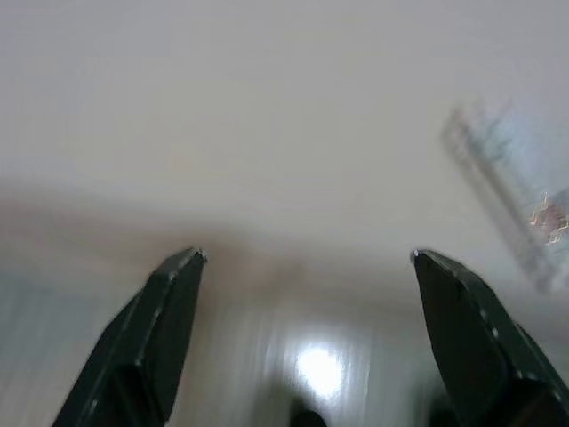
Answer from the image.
(1) In this picture, how far from the camera is the spot at (444, 127), in cm?
Solution: The distance from the camera to the spot at (444, 127) comes out to 29.1 cm.
(2) Camera-to-spot at (494, 196) range, in cm?
Solution: The range from the camera to the spot at (494, 196) is 27.7 cm.
(3) Tell me the distance from the viewpoint to the spot at (500, 234). (Unit: cm)
Solution: The distance from the camera to the spot at (500, 234) comes out to 27.2 cm.
(4) distance camera the spot at (516, 341)
(Unit: cm)
Solution: The spot at (516, 341) has a depth from the camera of 6.9 cm.
